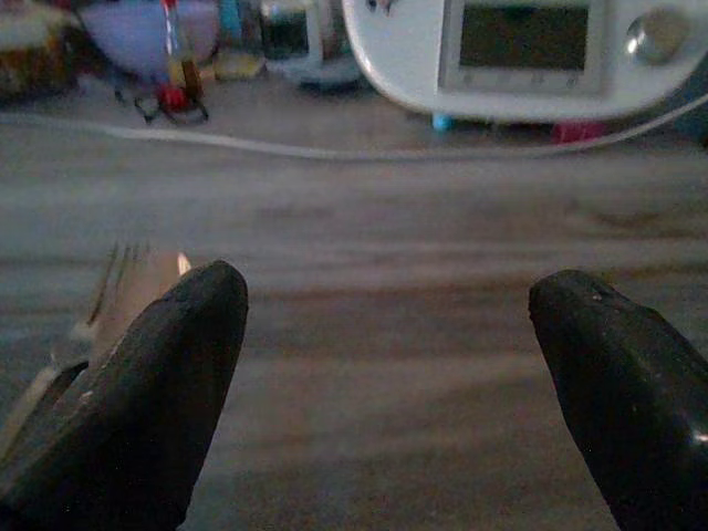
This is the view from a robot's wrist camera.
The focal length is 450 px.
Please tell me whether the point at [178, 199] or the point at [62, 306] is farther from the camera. The point at [178, 199].
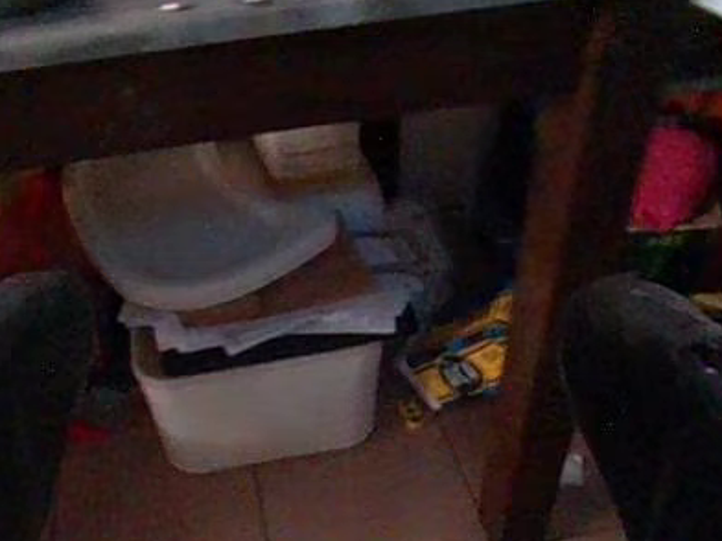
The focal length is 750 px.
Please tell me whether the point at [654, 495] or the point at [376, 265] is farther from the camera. The point at [376, 265].
